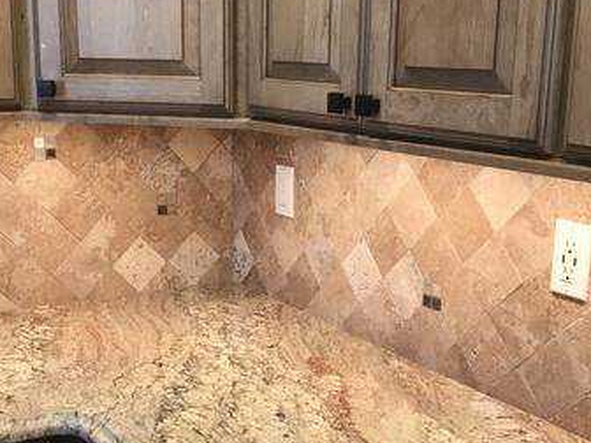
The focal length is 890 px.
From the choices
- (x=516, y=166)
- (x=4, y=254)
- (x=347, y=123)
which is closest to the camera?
(x=516, y=166)

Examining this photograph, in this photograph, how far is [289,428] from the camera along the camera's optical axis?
1497 millimetres

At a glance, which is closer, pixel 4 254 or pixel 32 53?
pixel 32 53

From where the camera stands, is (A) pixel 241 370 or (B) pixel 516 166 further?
(A) pixel 241 370

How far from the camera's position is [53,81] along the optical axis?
5.86ft

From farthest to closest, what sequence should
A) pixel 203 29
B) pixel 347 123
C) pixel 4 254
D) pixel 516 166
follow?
pixel 4 254 > pixel 203 29 > pixel 347 123 > pixel 516 166

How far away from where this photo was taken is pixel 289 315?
2.16 metres

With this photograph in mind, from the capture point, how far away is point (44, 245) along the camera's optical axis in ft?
7.09

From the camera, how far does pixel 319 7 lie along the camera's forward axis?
1.51m

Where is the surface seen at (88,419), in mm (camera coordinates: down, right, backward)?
(344, -360, -1526)

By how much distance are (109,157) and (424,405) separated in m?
1.05

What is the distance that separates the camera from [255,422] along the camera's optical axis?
4.97ft

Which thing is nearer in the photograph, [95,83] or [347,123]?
[347,123]

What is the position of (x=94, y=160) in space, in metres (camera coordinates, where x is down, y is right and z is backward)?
(-0.15, -0.50, -2.20)

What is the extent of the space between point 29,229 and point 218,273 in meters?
0.53

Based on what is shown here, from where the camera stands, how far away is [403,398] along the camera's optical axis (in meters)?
1.64

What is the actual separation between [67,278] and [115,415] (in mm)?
743

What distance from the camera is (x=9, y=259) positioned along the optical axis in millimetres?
2123

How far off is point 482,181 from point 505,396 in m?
0.39

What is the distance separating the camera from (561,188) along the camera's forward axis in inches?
59.1

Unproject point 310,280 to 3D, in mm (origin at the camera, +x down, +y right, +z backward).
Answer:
(143, 36, -2152)

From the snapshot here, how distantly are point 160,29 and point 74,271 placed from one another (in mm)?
728

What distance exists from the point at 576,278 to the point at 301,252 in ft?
2.70
